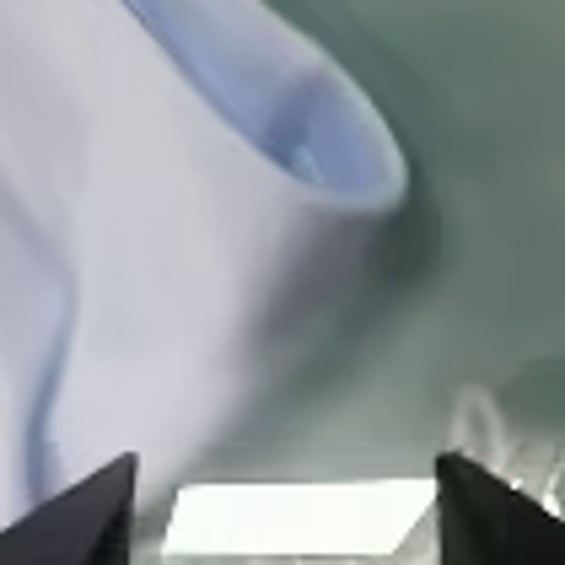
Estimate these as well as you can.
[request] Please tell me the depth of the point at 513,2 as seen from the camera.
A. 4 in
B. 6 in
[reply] B
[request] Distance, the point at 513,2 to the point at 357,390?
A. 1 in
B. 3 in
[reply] B
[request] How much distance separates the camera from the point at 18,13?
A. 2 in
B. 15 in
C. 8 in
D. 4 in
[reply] C
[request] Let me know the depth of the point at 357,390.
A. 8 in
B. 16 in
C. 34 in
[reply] A
